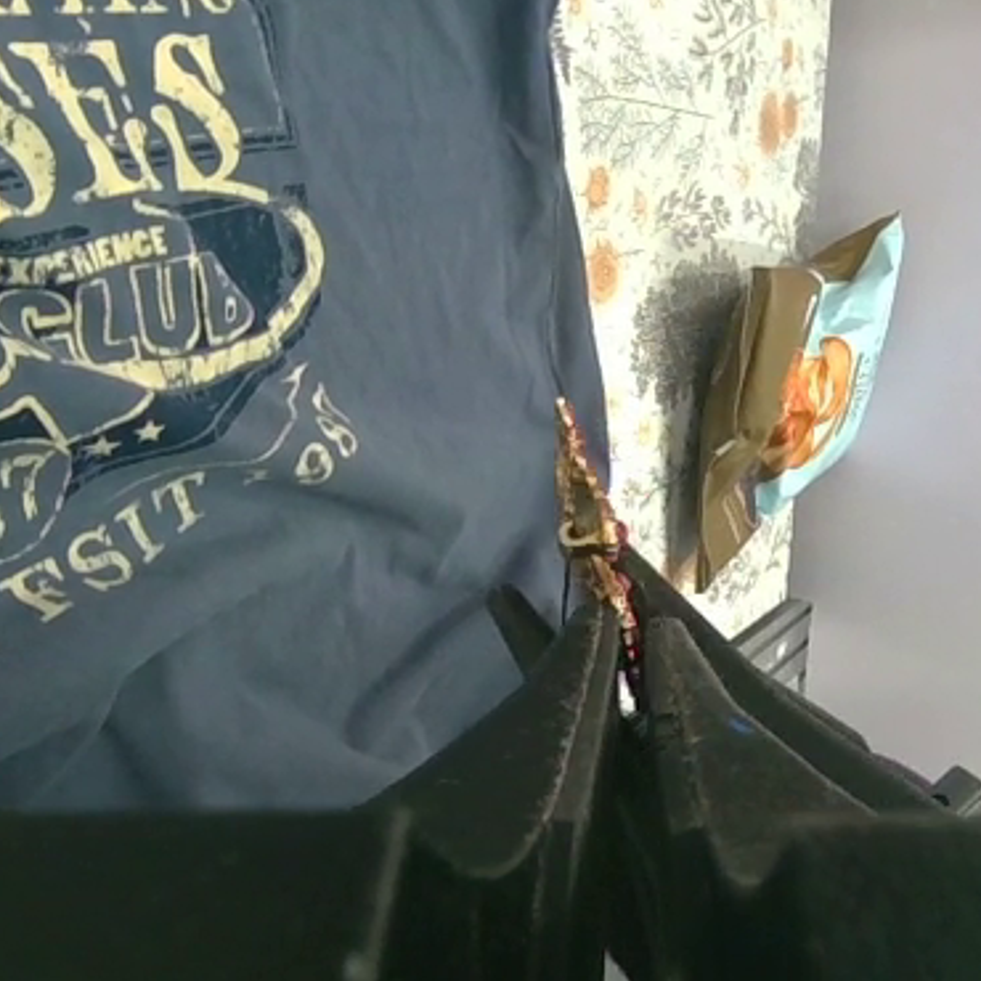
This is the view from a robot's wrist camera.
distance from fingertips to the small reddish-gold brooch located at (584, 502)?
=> 0.8 inches, roughly.
